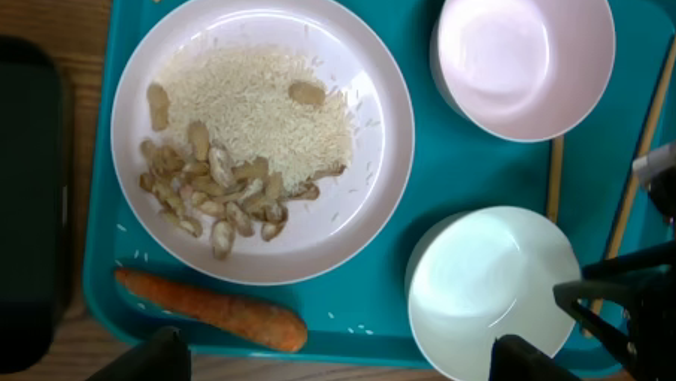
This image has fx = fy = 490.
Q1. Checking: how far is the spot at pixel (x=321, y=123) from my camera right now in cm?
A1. approx. 31.4 centimeters

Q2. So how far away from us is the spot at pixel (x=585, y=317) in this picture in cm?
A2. approx. 29.5 centimeters

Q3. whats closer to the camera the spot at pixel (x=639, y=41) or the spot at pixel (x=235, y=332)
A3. the spot at pixel (x=235, y=332)

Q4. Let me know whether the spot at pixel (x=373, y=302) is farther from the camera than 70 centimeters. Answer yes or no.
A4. no

